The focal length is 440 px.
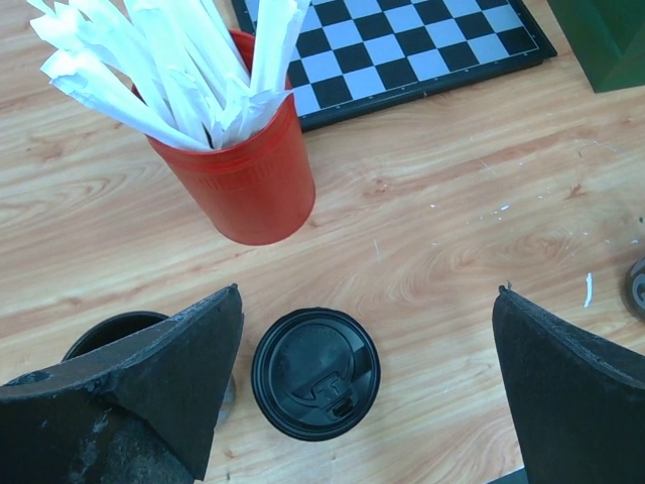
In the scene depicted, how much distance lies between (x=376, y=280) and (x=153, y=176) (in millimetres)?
248

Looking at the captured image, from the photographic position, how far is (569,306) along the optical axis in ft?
1.199

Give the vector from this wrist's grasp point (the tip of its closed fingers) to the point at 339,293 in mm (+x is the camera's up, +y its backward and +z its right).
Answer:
(-28, -244, 0)

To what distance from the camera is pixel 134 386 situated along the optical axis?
0.084 meters

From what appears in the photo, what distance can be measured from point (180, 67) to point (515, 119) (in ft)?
1.105

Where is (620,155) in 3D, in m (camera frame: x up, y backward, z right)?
(0.089, -0.417, 0.307)

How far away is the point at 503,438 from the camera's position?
33.3 centimetres

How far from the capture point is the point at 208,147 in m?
0.291

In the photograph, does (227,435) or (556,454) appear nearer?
(556,454)

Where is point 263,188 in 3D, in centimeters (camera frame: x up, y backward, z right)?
(4.0, -33.0, -4.3)

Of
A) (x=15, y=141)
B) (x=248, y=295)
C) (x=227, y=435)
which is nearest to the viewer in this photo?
(x=227, y=435)

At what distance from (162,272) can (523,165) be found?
0.365m

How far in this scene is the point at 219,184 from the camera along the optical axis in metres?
0.310

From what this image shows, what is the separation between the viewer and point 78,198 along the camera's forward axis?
0.457m

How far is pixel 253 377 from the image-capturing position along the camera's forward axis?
1.036 feet

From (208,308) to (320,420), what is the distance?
0.218 metres

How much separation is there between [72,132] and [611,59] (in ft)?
1.856

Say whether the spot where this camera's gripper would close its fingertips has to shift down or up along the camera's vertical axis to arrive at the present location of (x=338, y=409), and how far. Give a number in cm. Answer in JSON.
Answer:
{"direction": "down", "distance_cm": 10.0}

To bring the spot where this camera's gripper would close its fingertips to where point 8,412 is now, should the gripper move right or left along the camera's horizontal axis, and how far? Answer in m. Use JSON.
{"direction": "left", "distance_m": 0.053}

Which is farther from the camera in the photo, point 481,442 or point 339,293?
point 339,293

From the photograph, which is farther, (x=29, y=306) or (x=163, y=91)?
(x=29, y=306)

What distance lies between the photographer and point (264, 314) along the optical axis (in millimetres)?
393

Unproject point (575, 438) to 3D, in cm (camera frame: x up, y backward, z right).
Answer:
(-4.1, -8.4, 5.3)

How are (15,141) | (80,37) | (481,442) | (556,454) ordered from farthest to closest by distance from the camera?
(15,141) > (481,442) > (80,37) > (556,454)

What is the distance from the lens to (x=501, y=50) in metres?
0.457

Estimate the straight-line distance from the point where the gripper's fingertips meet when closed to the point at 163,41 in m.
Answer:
0.195

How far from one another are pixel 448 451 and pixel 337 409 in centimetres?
10.4
